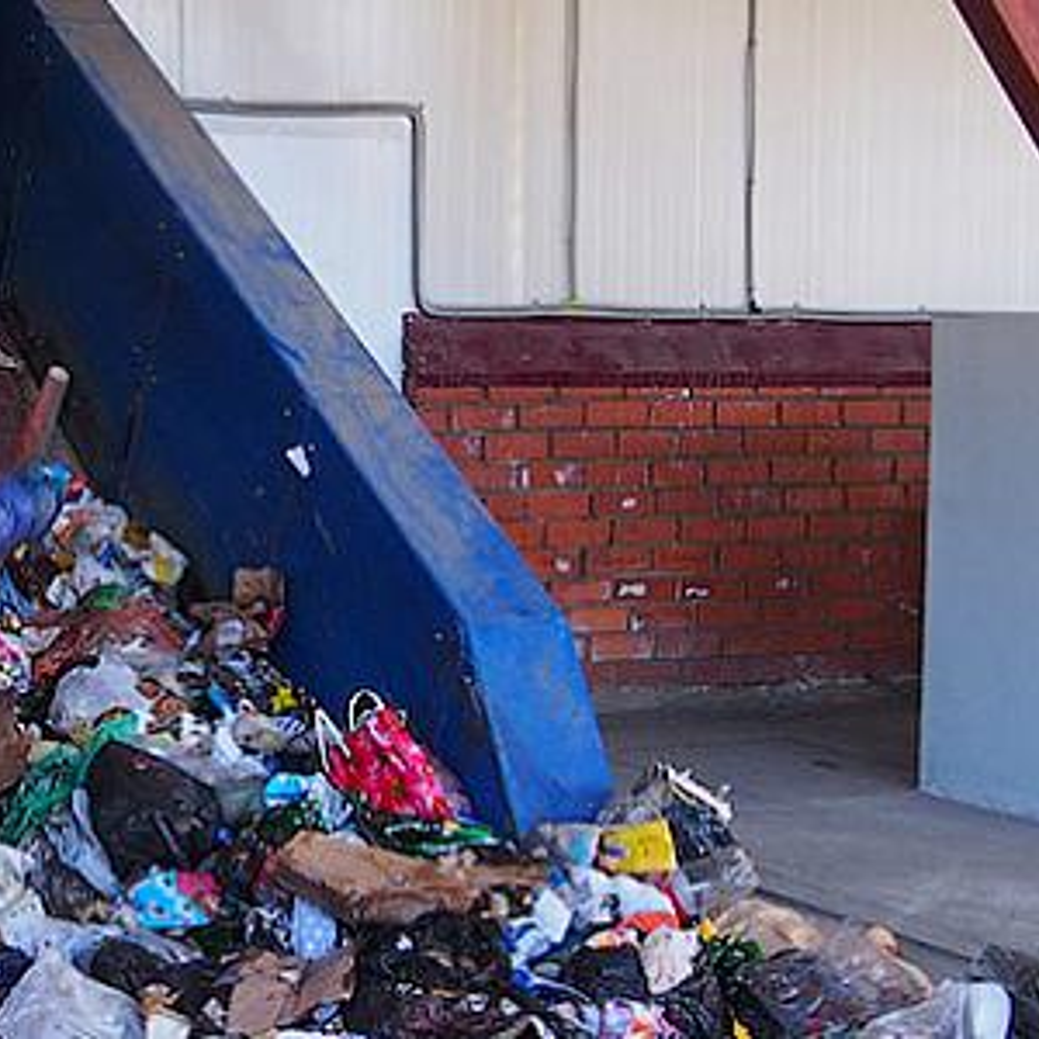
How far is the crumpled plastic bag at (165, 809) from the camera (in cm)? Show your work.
Endpoints: (88, 814), (225, 815)
Actual size ≈ 25.9 cm
Size in the image = sqrt((225 - 88)^2 + (815 - 814)^2) = 137 px
Focal length ≈ 2860 px
Distance from the camera = focal length * actual size / size in the image = 2860 * 25.9 / 137 = 540.7 cm
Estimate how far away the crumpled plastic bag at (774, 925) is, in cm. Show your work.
Endpoints: (723, 911), (816, 943)
Actual size ≈ 18.2 cm
Size in the image = sqrt((816 - 723)^2 + (943 - 911)^2) = 98 px
Distance from the camera = focal length * actual size / size in the image = 2860 * 18.2 / 98 = 531.1 cm
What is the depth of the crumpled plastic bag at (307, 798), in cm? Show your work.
Endpoints: (263, 790), (353, 808)
Actual size ≈ 17.8 cm
Size in the image = sqrt((353 - 263)^2 + (808 - 790)^2) = 92 px
Distance from the camera = focal length * actual size / size in the image = 2860 * 17.8 / 92 = 553.3 cm
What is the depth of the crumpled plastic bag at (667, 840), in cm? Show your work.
Endpoints: (615, 802), (760, 883)
Actual size ≈ 31.7 cm
Size in the image = sqrt((760 - 615)^2 + (883 - 802)^2) = 166 px
Distance from the camera = focal length * actual size / size in the image = 2860 * 31.7 / 166 = 546.2 cm
